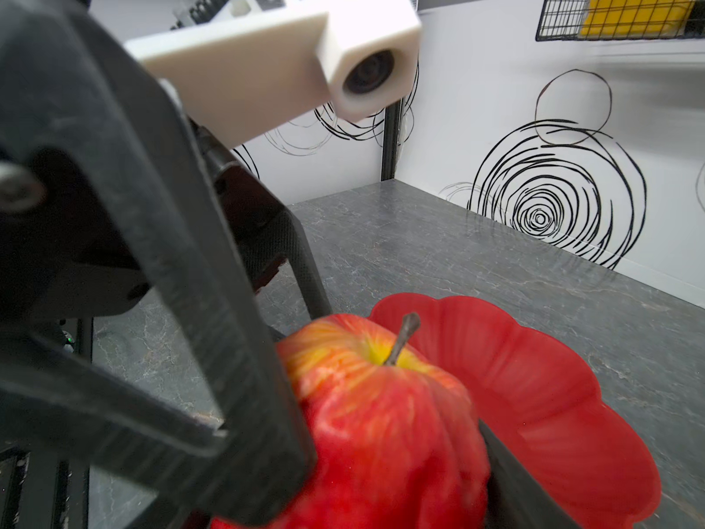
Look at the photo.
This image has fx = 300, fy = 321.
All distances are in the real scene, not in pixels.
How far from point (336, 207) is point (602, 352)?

52.2 centimetres

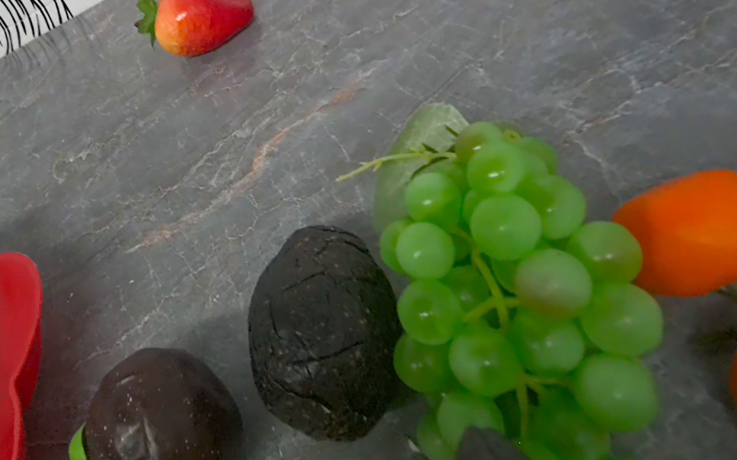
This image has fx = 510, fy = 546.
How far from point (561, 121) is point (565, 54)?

4.0 centimetres

